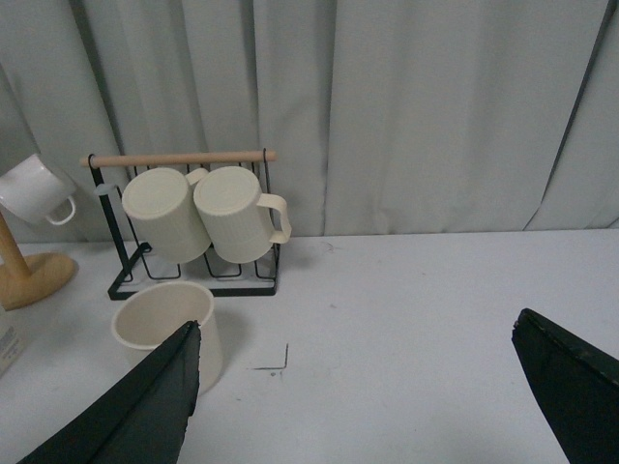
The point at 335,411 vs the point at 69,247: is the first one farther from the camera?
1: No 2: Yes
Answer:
1
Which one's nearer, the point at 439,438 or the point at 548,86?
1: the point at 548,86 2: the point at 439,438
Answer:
2
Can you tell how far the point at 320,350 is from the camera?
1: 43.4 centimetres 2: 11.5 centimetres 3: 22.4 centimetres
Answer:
1
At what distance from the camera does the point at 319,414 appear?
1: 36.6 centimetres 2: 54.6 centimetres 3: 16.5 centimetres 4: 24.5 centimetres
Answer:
1
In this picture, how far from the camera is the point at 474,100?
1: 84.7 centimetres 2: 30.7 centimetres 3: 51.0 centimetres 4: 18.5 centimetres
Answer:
3
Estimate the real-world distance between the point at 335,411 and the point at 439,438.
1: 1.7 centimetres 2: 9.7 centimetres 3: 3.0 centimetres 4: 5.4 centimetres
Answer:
2
